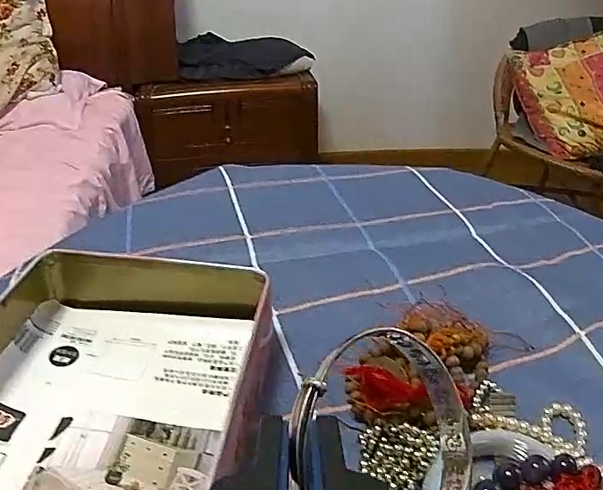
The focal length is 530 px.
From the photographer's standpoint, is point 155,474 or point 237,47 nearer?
point 155,474

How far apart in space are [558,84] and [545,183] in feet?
1.331

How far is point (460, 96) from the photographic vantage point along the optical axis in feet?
6.643

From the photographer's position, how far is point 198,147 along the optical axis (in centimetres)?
154.4

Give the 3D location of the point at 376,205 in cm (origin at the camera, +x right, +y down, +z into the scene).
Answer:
(6.5, -3.5, 46.1)

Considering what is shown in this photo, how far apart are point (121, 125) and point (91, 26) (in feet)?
1.419

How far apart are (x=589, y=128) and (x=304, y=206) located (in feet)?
3.469

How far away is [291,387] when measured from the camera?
283 mm

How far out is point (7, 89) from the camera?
1.232m

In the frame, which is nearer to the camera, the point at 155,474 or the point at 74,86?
the point at 155,474

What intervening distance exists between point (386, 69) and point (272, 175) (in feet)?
5.169

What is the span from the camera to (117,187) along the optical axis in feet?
3.706

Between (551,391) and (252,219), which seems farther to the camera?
(252,219)

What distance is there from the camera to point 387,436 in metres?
0.238

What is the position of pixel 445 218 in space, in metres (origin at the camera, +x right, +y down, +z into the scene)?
(0.122, -0.024, 0.443)

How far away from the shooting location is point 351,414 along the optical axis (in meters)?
0.262

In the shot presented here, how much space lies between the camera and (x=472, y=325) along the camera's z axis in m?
0.313

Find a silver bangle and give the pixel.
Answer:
(439, 391)
